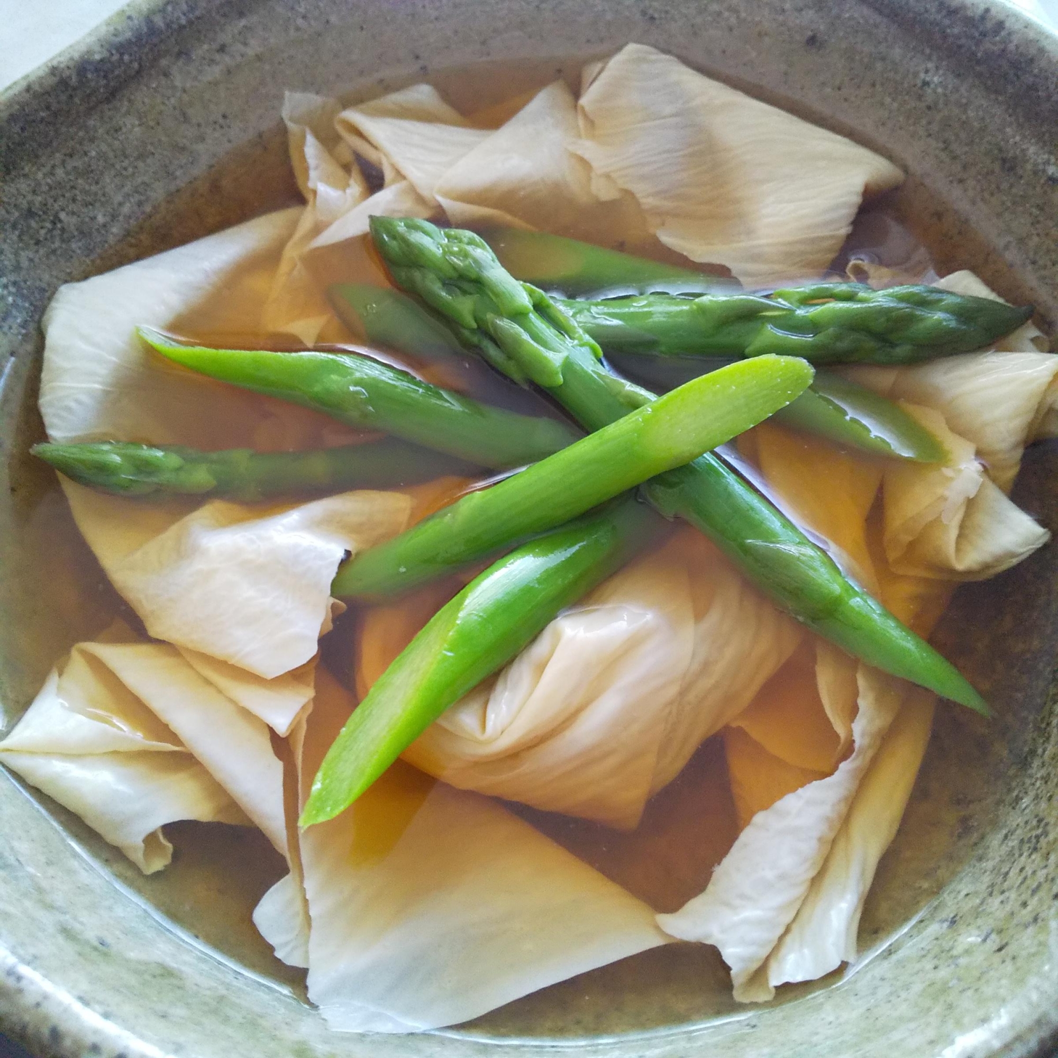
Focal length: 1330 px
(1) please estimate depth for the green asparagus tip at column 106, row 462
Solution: about 0.185 m
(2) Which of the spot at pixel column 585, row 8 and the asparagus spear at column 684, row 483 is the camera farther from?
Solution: the spot at pixel column 585, row 8
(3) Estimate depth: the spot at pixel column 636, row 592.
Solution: about 0.177 m
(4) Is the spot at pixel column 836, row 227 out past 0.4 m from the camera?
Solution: no
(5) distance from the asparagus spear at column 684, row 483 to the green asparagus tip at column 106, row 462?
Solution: about 0.080 m
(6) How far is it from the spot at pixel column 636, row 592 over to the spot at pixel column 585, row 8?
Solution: about 0.092 m
